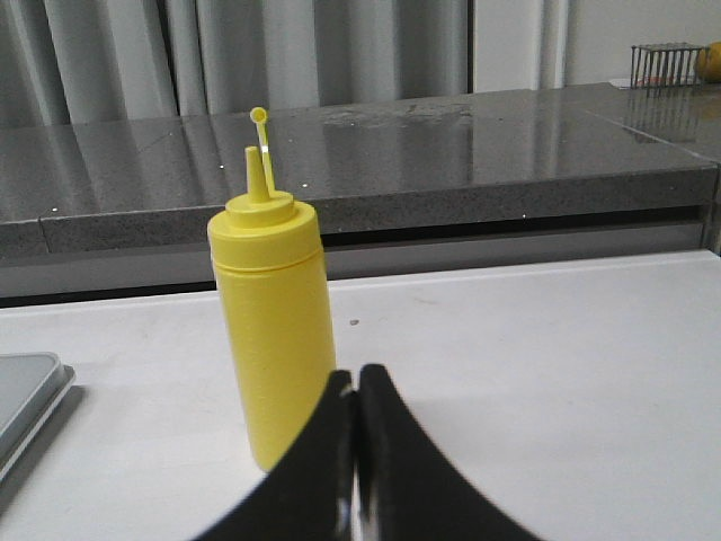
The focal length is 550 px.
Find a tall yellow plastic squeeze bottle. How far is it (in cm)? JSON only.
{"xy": [266, 248], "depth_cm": 28.8}
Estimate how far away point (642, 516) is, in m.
0.303
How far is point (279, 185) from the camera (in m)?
0.625
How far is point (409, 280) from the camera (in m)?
0.584
